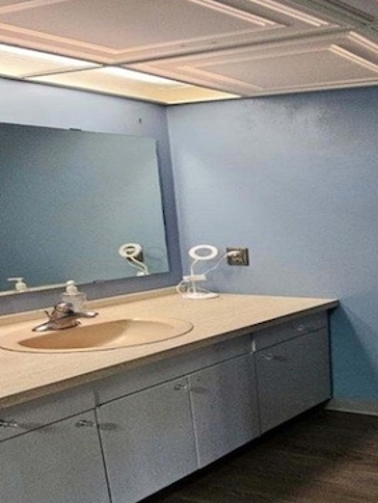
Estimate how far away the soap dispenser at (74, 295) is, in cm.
266.0
